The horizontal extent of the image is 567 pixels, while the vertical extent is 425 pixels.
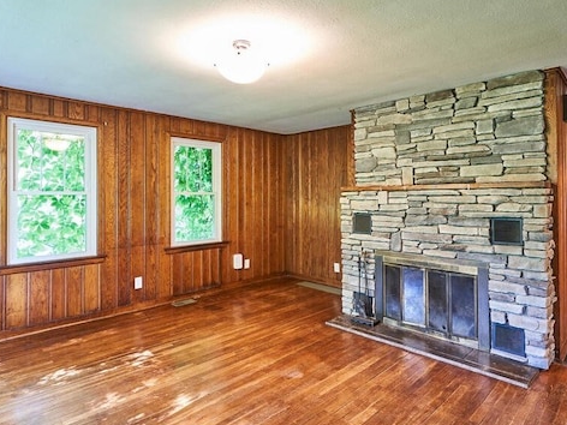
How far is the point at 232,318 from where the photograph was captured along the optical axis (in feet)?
13.4

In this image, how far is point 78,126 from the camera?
387cm

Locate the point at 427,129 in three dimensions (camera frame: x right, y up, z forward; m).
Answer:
(1.38, 0.81, 3.62)

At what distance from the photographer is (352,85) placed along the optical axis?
11.0ft

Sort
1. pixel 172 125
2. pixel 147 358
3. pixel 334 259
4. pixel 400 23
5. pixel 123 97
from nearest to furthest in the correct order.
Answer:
pixel 400 23 → pixel 147 358 → pixel 123 97 → pixel 172 125 → pixel 334 259

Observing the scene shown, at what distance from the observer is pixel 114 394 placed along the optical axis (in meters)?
2.49

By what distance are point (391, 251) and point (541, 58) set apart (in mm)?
2043

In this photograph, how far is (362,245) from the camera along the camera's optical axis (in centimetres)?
410

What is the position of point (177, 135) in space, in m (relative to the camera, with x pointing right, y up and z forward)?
(-1.37, 1.00, 4.69)

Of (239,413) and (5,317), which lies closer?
(239,413)

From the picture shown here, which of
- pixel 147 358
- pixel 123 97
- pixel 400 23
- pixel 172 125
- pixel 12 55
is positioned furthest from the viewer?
pixel 172 125

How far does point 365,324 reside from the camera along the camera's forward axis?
382cm

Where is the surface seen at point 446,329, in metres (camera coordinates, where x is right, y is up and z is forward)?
(1.48, -1.07, 3.47)

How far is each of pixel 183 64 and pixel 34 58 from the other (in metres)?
1.08

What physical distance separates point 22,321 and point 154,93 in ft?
8.43

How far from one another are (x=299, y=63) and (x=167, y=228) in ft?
9.15

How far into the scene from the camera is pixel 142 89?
346 cm

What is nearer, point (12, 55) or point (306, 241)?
point (12, 55)

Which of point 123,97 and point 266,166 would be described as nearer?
point 123,97

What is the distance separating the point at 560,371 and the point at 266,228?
392 cm

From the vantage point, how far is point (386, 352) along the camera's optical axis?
10.6 ft

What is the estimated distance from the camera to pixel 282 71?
2.99 m

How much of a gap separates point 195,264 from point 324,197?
217 centimetres
